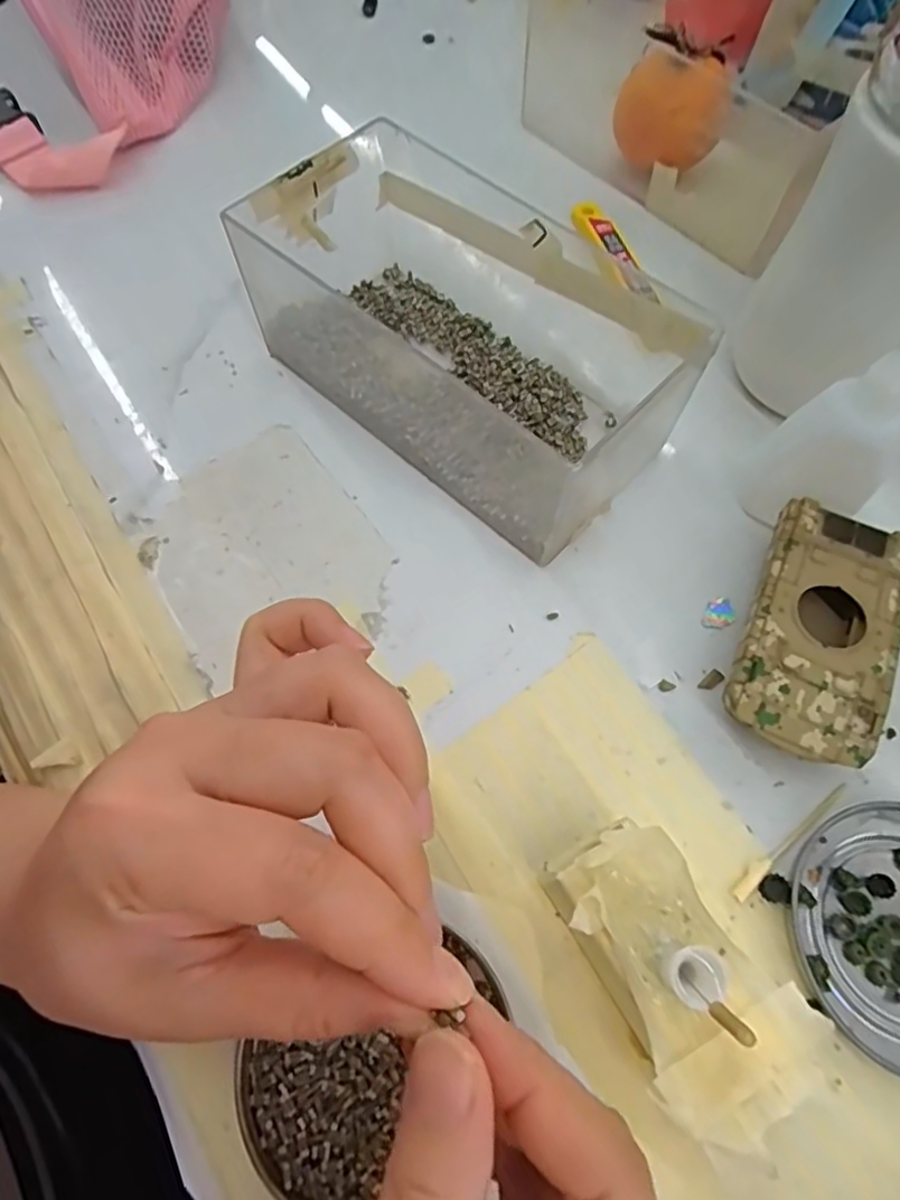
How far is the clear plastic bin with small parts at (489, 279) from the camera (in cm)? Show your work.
Endpoints: (273, 177), (644, 469)
True span ≈ 20.1 cm
Span in the image = √((644 − 273)² + (469 − 177)²) = 472 px
Focal length ≈ 670 px
Depth = focal length × true span ÷ span in the image = 670 × 20.1 ÷ 472 = 28.5 cm
